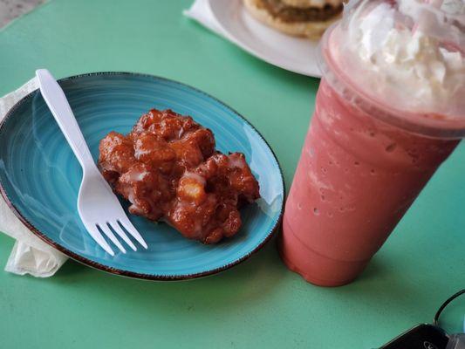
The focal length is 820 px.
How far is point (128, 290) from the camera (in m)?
0.561
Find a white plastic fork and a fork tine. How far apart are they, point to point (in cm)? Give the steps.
White plastic fork: pixel (93, 182), depth ≈ 59.0 cm
Fork tine: pixel (132, 230), depth ≈ 57.4 cm
Gap in the image plane ≈ 4.5 cm
Depth gap = 59.0 − 57.4 = 1.6 cm
Straight-line distance = √(gap in the image plane² + depth gap²) = √(4.5² + 1.6²) = 4.8 cm
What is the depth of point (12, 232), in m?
0.556
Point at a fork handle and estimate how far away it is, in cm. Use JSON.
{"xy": [64, 117], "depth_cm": 62.1}
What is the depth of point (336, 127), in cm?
52.5
